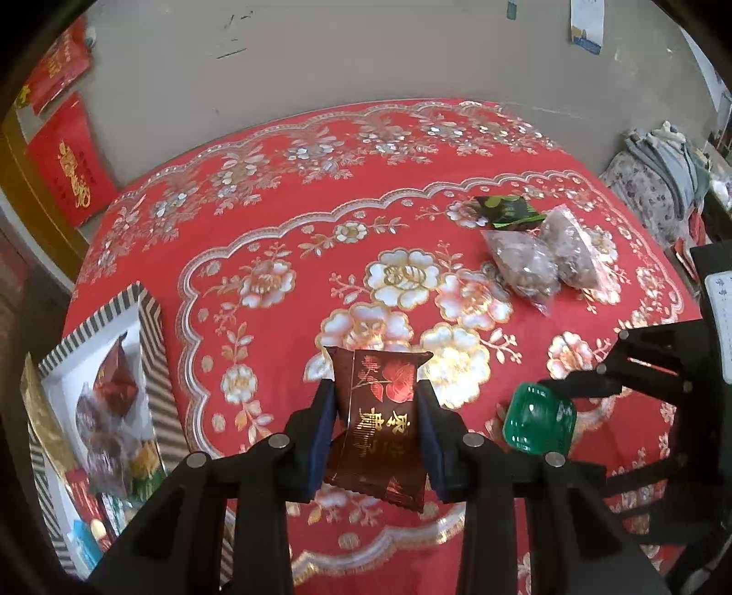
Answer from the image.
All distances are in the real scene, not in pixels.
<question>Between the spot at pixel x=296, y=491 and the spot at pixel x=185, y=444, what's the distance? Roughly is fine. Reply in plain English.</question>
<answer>The distance is about 0.14 m.</answer>
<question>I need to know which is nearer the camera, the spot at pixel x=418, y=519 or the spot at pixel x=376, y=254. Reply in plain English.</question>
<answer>The spot at pixel x=418, y=519 is closer.</answer>
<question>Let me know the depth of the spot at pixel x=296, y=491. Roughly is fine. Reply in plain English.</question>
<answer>Its depth is about 0.06 m.</answer>
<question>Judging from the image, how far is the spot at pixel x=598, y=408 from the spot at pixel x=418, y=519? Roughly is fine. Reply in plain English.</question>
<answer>approx 0.16 m</answer>
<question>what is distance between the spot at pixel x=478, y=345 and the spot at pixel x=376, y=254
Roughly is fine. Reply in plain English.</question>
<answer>Around 0.11 m.</answer>
